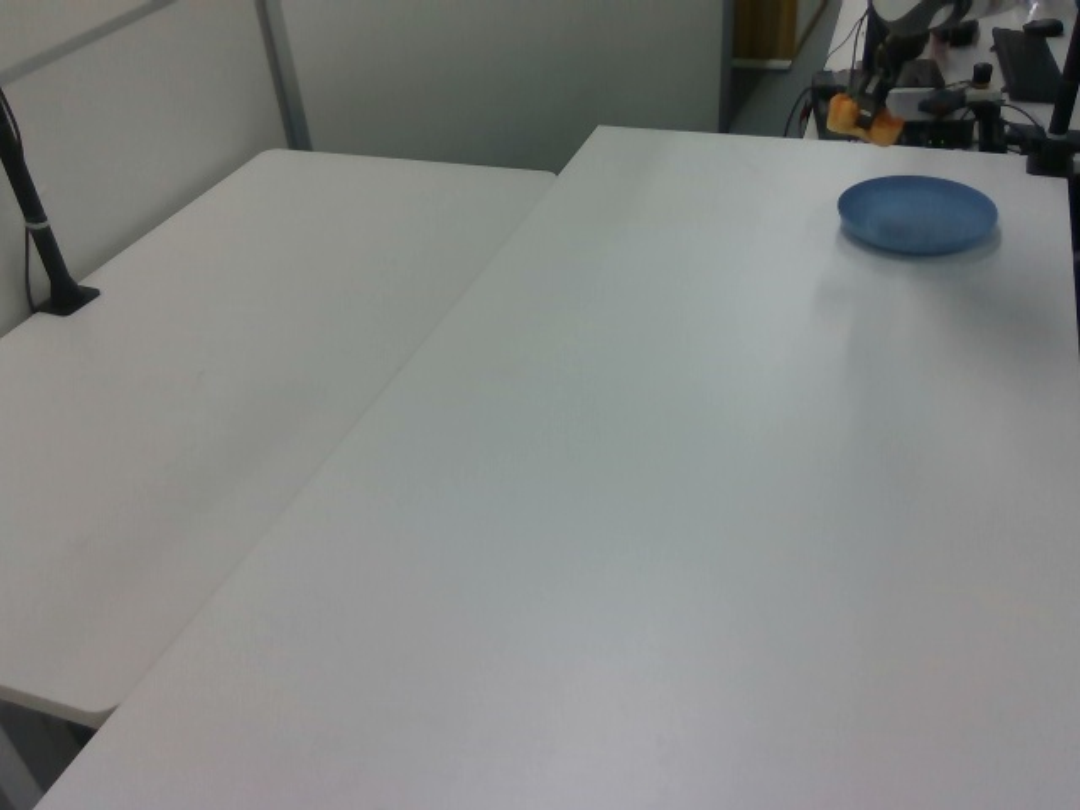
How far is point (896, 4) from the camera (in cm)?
115.4
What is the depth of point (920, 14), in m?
1.144
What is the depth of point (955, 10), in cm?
116.1
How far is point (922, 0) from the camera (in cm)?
113.1
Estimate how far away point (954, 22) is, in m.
1.186
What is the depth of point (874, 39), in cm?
134.3
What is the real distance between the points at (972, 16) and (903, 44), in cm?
14.7
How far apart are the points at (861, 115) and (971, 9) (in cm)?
28.4
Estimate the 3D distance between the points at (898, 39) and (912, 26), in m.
0.169
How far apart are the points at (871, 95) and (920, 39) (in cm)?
8.8
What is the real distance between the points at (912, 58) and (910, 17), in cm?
20.7
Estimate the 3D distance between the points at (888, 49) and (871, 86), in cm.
5.2
